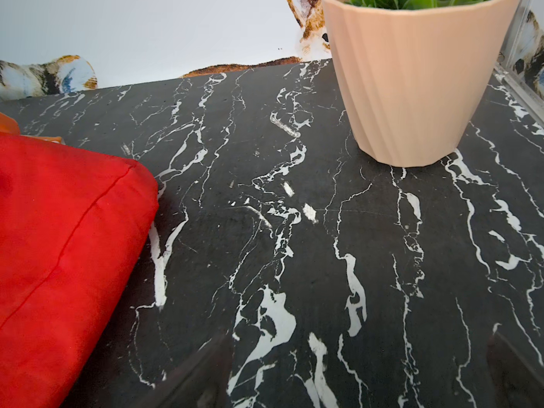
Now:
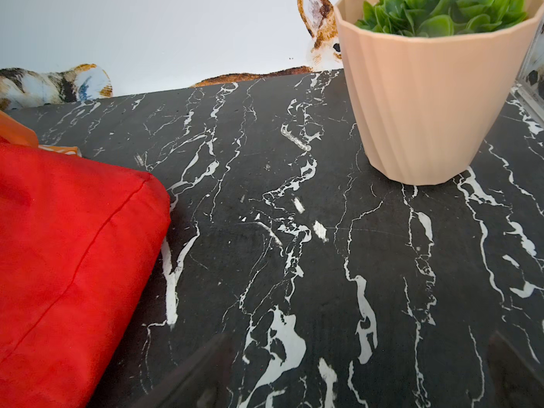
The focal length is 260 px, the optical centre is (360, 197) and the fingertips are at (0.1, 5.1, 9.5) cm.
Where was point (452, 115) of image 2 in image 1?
[437, 92]
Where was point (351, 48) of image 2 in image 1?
[336, 26]
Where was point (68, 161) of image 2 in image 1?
[51, 148]
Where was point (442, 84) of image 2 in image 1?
[426, 58]
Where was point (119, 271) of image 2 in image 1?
[106, 254]
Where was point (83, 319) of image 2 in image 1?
[69, 301]
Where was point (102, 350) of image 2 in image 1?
[89, 331]
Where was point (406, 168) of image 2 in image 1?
[394, 150]
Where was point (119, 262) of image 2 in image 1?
[106, 245]
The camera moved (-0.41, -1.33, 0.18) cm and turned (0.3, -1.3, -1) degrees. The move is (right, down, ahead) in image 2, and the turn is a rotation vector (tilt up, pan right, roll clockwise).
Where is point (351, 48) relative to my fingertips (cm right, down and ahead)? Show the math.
Same point in image 1: (336, 26)
Lens distortion: small
Without the rotation = (336, 26) rotated by (-0.3, 1.3, 1) degrees = (345, 28)
Disparity in y = 28 - 48 = -20 px
Pixels from centre = 28 - 197 = -169 px
Depth = (focal length * move down - pixels from centre * move ahead) / disparity = (260 * (-1.33) - (-169) * 0.18) / (-20) = (-345.8 - (-30.42)) / (-20) = -315.38 / (-20) = 15.8 cm
Right of the camera: about -0.6 cm
Down from the camera: about -8.4 cm
Offset = (right, down, depth) - fingertips = (-0.6, -8.4, 15.8) - (0.1, 5.1, 9.5) = (-0.7, -13.5, 6.3) cm
Between the fingers? no
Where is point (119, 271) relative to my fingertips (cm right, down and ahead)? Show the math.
Same point in image 1: (106, 254)
Lens distortion: small
Without the rotation = (106, 254) rotated by (-0.3, 1.3, 1) degrees = (116, 250)
Disparity in y = 250 - 271 = -21 px
Pixels from centre = 250 - 197 = 53 px
Depth = (focal length * move down - pixels from centre * move ahead) / disparity = (260 * (-1.33) - 53 * 0.18) / (-21) = (-345.8 - 9.54) / (-21) = -355.34 / (-21) = 16.9 cm
Right of the camera: about -15.7 cm
Down from the camera: about 4.5 cm
Offset = (right, down, depth) - fingertips = (-15.7, 4.5, 16.9) - (0.1, 5.1, 9.5) = (-15.8, -0.6, 7.4) cm
Between the fingers? no
